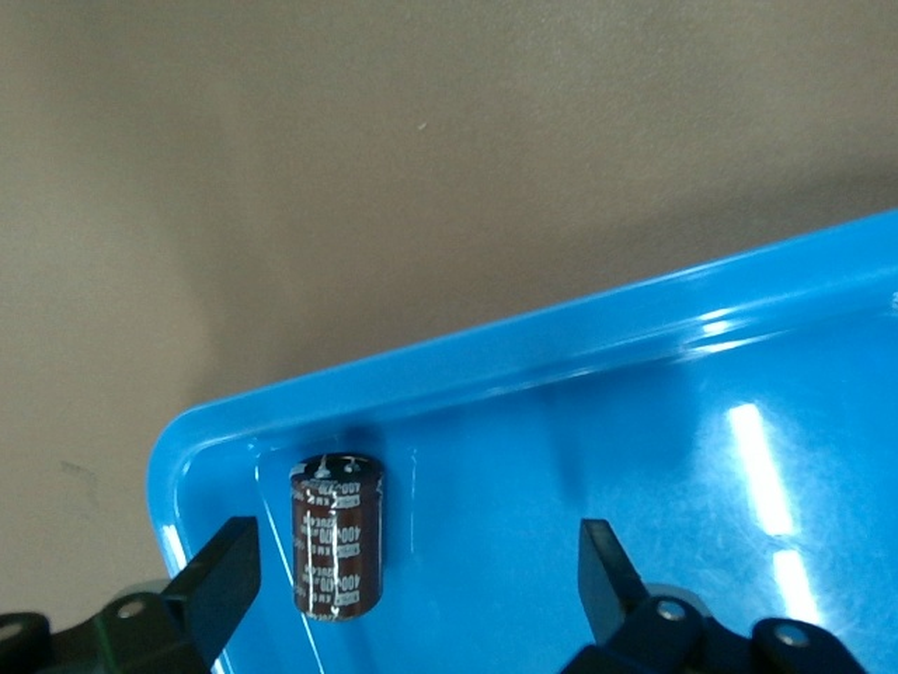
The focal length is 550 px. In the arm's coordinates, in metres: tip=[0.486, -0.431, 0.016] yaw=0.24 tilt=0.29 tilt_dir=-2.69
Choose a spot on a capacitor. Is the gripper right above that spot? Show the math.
Capacitor: pixel (337, 534)
Going straight down, the gripper lands at: (442, 514)
Gap right in the picture ≈ -0.025 m
Gap up in the picture ≈ 0.003 m
Picture right, in the arm's axes = (cos(yaw), sin(yaw)) = (cos(0.24), sin(0.24)) = (0.971, 0.238)
Picture up, in the arm's axes = (-sin(yaw), cos(yaw)) = (-0.238, 0.971)
Move = gap right · picture right + gap up · picture up = -0.025 · (0.971, 0.238) + 0.003 · (-0.238, 0.971) = (-0.025, -0.003) m
Goal = tip + move = (0.486, -0.431) + (-0.025, -0.003) = (0.461, -0.434) m
Length of the move = √((-0.025)² + (-0.003)²) = 0.025 m
Lined up (within 0.02 m)? 0.025 ≥ 0.02, so no
